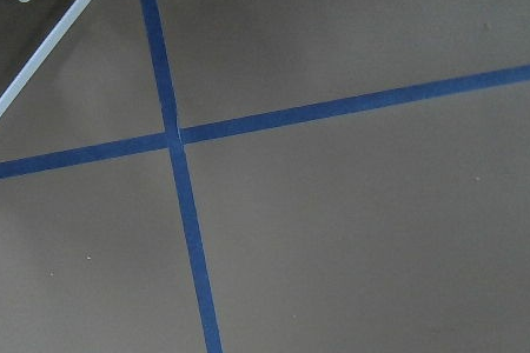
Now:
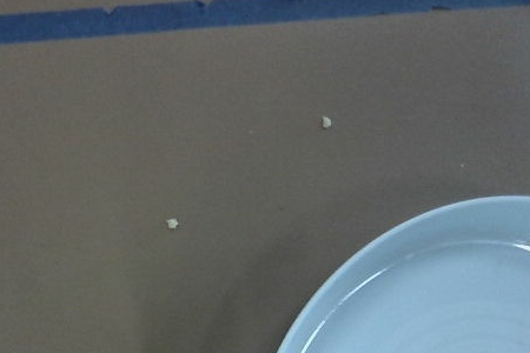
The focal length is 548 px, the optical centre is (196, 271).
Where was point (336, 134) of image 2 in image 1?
out of view
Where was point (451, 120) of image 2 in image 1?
out of view
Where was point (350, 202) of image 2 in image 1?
out of view
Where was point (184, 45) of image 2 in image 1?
out of view
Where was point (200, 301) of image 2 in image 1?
out of view
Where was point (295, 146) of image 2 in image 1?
out of view
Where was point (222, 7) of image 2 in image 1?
out of view
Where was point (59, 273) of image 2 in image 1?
[511, 205]
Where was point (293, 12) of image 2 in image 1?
out of view
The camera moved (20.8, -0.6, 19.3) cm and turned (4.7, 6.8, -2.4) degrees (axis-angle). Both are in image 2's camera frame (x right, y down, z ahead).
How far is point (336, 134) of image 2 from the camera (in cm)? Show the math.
In image 1: out of view, so can't triangulate
Estimated depth ≈ 19.8 cm
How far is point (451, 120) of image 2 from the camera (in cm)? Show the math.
In image 1: out of view, so can't triangulate
Estimated depth ≈ 20.4 cm
